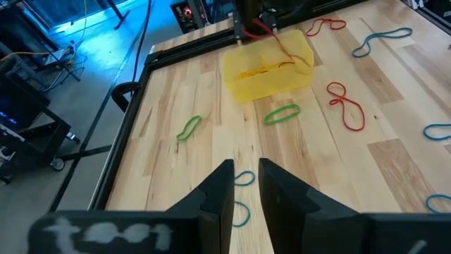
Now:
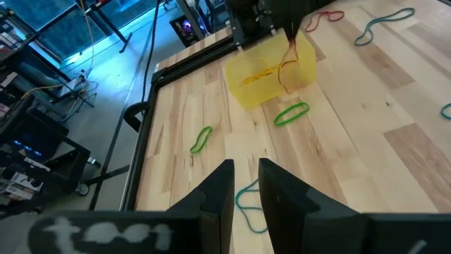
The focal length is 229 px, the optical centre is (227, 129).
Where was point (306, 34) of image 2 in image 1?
[307, 38]
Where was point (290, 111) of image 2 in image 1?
[282, 112]
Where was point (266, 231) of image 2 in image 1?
[246, 225]
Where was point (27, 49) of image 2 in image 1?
[13, 9]
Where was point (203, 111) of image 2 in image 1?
[194, 100]
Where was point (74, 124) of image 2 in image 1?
[56, 96]
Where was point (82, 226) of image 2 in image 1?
on the gripper
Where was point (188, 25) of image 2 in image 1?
[189, 11]
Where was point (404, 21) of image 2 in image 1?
[401, 40]
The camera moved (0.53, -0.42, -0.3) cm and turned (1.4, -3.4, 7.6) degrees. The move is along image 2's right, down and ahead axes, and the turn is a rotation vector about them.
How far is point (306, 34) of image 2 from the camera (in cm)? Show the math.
Match in image 1: (307, 38)
Lens distortion: small
With the camera's turn undone = (307, 38) rotated by (-1.4, 3.4, -7.6) degrees = (309, 32)
Parallax in x = 309 - 306 = 3 px, too small to triangulate
Depth by eye ≈ 59.3 cm
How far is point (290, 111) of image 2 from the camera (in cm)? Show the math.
Match in image 1: (282, 112)
Lens distortion: small
With the camera's turn undone = (282, 112) rotated by (-1.4, 3.4, -7.6) degrees = (294, 109)
Parallax in x = 294 - 290 = 4 px, too small to triangulate
Depth by eye ≈ 45.9 cm
